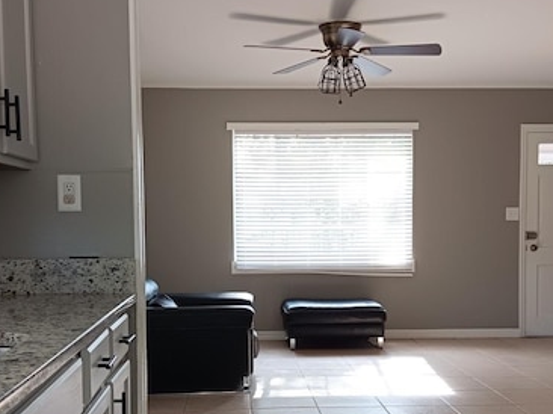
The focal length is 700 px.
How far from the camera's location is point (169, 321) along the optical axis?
4.62 metres

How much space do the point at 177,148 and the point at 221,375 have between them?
2801mm

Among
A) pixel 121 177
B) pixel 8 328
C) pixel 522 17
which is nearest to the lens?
pixel 8 328

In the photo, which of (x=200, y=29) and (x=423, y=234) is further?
(x=423, y=234)

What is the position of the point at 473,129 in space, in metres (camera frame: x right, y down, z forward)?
(1.95, -0.76, 7.02)

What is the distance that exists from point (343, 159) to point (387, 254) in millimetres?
1043

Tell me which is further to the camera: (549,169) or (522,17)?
(549,169)

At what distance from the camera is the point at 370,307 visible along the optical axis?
6257 millimetres

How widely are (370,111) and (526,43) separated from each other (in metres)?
1.88

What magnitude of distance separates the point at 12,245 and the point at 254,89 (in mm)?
4684

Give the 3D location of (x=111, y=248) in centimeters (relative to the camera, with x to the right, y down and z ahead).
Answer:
(-58, 15, 245)

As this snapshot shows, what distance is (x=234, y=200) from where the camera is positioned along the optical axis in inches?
272

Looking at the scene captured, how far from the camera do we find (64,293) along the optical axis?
7.90 ft

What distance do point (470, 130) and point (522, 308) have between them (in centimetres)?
186

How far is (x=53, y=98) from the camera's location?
2443mm

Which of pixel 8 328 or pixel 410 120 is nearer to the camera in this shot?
pixel 8 328

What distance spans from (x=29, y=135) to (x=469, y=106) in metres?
5.46

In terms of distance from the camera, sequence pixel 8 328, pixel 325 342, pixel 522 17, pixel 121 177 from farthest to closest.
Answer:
pixel 325 342 > pixel 522 17 > pixel 121 177 > pixel 8 328

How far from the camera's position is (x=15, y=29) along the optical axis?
2.26m

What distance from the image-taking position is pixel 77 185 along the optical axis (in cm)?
245

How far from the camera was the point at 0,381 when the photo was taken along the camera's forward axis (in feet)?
3.69

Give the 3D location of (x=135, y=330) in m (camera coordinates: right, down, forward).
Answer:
(-0.50, 0.43, 2.43)

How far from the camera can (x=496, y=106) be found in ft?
23.1
